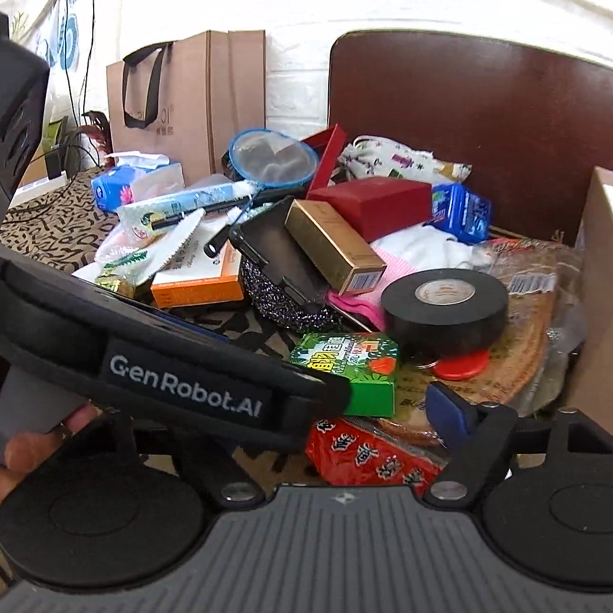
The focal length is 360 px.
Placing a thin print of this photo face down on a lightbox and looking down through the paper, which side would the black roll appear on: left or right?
left
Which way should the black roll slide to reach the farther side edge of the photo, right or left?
left
